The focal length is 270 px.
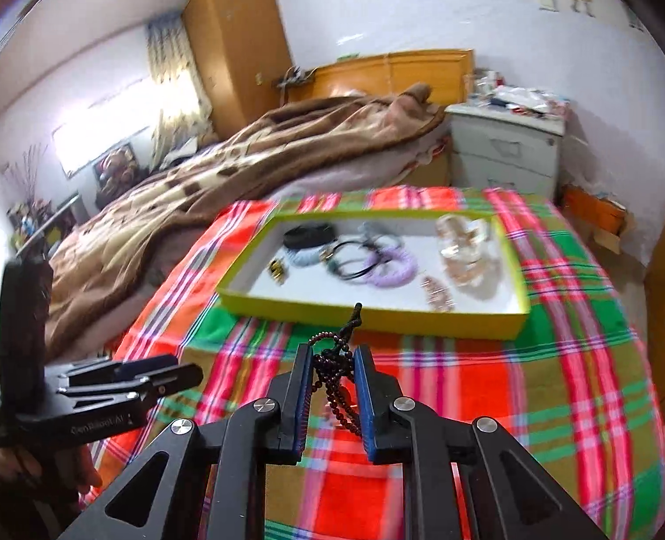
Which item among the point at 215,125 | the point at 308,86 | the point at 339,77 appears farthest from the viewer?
the point at 215,125

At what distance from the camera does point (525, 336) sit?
17.8 centimetres

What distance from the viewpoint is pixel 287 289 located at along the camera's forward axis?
277 mm

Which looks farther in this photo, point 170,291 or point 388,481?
point 170,291

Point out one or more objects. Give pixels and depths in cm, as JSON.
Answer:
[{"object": "tray", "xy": [377, 317], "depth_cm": 20.1}]

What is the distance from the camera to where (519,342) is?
17.6cm

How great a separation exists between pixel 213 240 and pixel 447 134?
87.6cm

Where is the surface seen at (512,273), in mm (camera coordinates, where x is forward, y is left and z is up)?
(201, -158, -1)

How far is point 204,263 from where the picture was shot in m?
0.352

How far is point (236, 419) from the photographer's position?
0.067 meters

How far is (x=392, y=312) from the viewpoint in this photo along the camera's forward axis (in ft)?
0.633

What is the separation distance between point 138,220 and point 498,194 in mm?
952

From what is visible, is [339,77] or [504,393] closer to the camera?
[504,393]

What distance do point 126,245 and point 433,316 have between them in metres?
0.780

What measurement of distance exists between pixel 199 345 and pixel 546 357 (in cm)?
31.1

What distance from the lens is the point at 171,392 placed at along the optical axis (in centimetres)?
14.4

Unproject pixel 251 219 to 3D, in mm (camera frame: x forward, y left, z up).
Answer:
(416, 128, 81)

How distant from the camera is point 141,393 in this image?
0.390 ft
